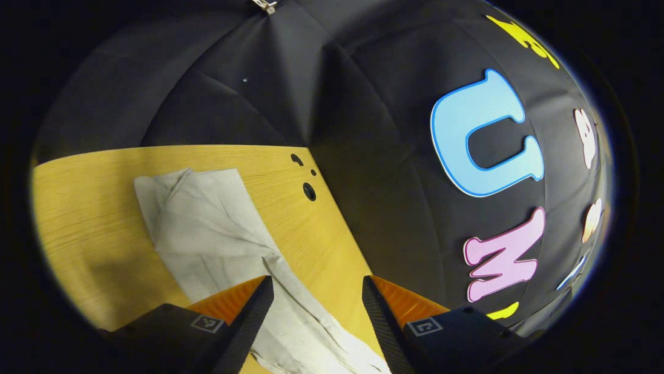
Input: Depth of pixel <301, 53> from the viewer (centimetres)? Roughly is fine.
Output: Seen from the camera, pixel <301, 53> lies at a depth of 41 cm.
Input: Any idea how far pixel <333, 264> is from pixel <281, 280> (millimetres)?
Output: As the crow flies, pixel <333, 264> to pixel <281, 280> is 197 mm.
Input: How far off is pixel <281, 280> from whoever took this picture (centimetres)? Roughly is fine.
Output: Relative to the camera, pixel <281, 280> sits at a depth of 25 cm.
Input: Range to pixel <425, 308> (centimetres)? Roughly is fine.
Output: Seen from the camera, pixel <425, 308> lies at a depth of 8 cm.
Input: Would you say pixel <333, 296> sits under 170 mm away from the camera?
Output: no
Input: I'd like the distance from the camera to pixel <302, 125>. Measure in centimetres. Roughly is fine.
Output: The distance between the lens and pixel <302, 125> is 59 cm.
